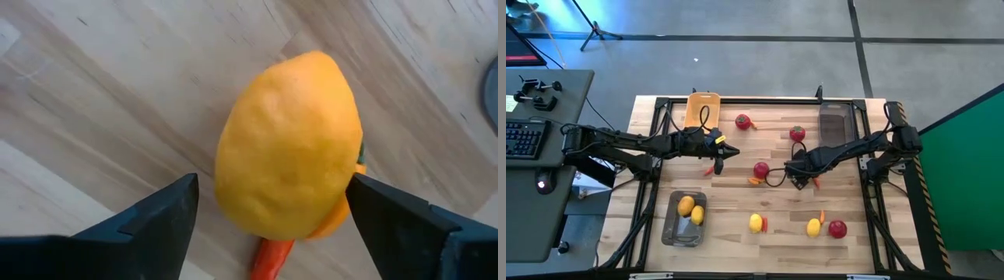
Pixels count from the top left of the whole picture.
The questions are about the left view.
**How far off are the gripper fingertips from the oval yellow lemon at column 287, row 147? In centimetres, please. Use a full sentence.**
The oval yellow lemon at column 287, row 147 sits 2.9 cm from the gripper's fingertips.

